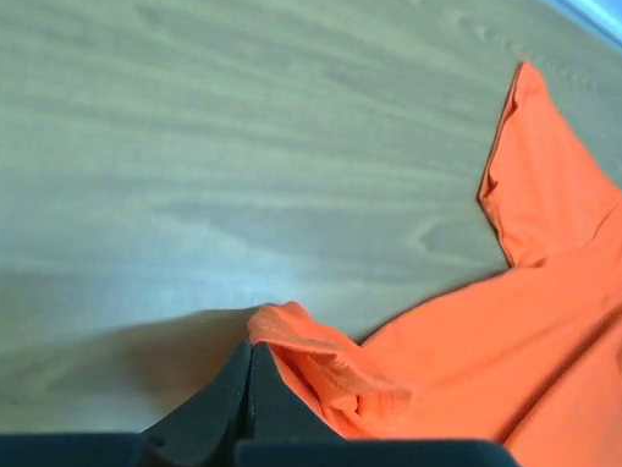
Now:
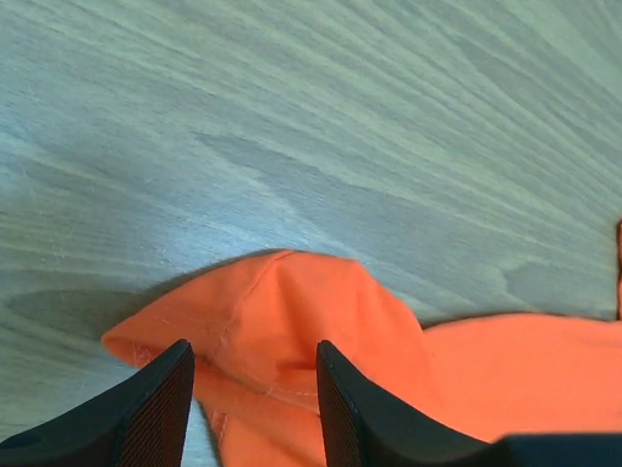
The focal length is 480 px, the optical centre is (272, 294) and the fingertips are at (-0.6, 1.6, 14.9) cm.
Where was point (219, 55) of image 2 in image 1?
[150, 141]
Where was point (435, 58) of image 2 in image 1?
[313, 90]
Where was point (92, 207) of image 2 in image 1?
[89, 288]
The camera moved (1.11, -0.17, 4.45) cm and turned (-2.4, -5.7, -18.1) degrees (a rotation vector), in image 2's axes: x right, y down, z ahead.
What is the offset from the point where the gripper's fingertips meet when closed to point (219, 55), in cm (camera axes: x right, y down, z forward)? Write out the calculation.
In image 1: (150, 141)
Lens distortion: small
Corrected for the turn = (150, 141) rotated by (2.4, 5.7, 18.1) degrees = (254, 98)
Shift in y = 98 - 55 = 43 px
Pixels from centre = 98 - 294 = -196 px
Depth = (focal length * move down - pixels from centre * move ahead) / shift = (480 * (-0.17) - (-196) * 4.45) / 43 = (-81.6 - (-872.2)) / 43 = 790.6 / 43 = 18.4 cm
Right of the camera = (x - centre x) * depth / focal length = (219 - 272) * 18.4 / 480 = -2.0 cm
Down from the camera = (y - centre y) * depth / focal length = (55 - 294) * 18.4 / 480 = -9.2 cm
Offset = (right, down, depth) - fingertips = (-2.0, -9.2, 18.4) - (-0.6, 1.6, 14.9) = (-1.4, -10.8, 3.5) cm
Would closing now pinch that exact spot? no
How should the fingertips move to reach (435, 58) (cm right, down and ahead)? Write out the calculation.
In image 1: (313, 90)
Lens distortion: small
Corrected for the turn = (313, 90) rotated by (2.4, 5.7, 18.1) degrees = (430, 93)
Shift in y = 93 - 58 = 35 px
Pixels from centre = 93 - 294 = -201 px
Depth = (focal length * move down - pixels from centre * move ahead) / shift = (480 * (-0.17) - (-201) * 4.45) / 35 = (-81.6 - (-894.45)) / 35 = 812.85 / 35 = 23.2 cm
Right of the camera ≈ 8.0 cm
Down from the camera ≈ -11.5 cm
Offset = (right, down, depth) - fingertips = (8.0, -11.5, 23.2) - (-0.6, 1.6, 14.9) = (8.6, -13.1, 8.3) cm
Would closing now pinch that exact spot? no
